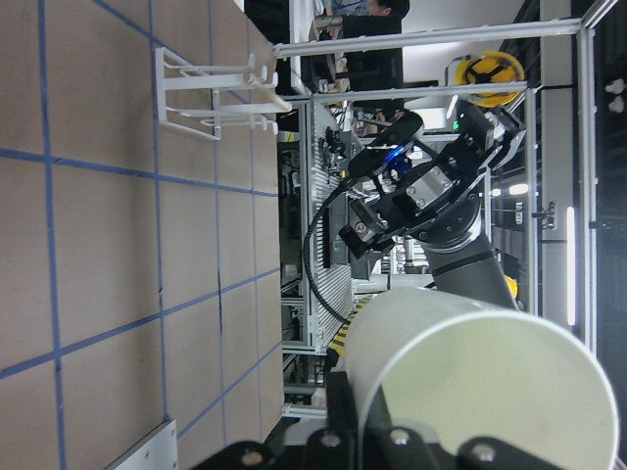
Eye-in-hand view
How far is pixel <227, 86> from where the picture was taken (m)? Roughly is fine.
0.8 metres
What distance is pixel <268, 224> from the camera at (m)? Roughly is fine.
1.4 metres
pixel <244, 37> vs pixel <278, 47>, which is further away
pixel <278, 47>
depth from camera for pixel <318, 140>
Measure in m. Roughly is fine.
2.1 metres
